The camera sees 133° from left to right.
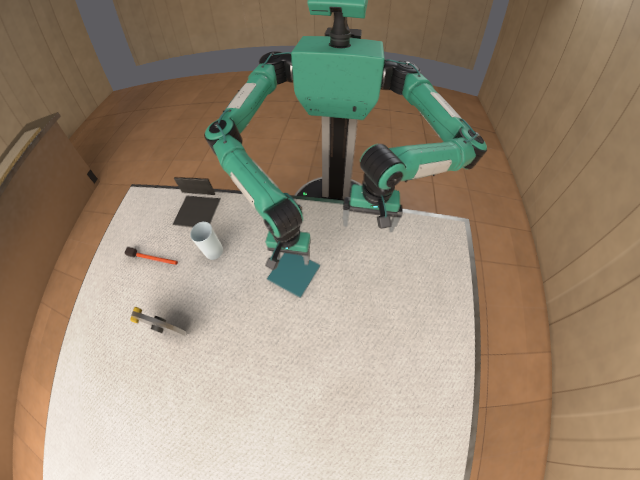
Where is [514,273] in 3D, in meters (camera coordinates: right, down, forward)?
(1.536, 0.265, 1.794)

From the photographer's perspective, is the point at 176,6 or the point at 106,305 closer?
the point at 106,305

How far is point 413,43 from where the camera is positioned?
3568mm

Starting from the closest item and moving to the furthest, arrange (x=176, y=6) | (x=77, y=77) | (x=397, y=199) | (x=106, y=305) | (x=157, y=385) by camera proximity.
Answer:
(x=397, y=199), (x=157, y=385), (x=106, y=305), (x=77, y=77), (x=176, y=6)

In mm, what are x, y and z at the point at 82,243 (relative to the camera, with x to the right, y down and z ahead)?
(-2304, 34, 1980)

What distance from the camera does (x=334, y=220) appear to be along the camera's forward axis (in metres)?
0.992

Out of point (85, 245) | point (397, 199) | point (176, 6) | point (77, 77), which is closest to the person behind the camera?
point (397, 199)

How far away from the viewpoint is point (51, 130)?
156.1 cm

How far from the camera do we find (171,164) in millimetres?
2436

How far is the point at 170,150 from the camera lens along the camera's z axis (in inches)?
100.53

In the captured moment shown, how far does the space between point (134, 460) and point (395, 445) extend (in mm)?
827

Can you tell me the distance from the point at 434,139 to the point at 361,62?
2106mm

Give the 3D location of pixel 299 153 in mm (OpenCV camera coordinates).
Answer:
(-188, -791, 2436)

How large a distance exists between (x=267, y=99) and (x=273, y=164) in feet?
3.890

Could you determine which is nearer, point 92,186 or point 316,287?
point 316,287

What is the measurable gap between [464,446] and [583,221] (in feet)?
5.813

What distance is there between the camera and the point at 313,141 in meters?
2.523

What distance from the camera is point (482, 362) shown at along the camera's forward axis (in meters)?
1.481

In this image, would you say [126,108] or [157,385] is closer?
[157,385]

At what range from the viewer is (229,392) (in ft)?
2.275

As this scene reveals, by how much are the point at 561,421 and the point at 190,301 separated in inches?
92.84

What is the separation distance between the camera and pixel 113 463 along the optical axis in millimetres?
519

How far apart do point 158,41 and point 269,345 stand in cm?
605.9
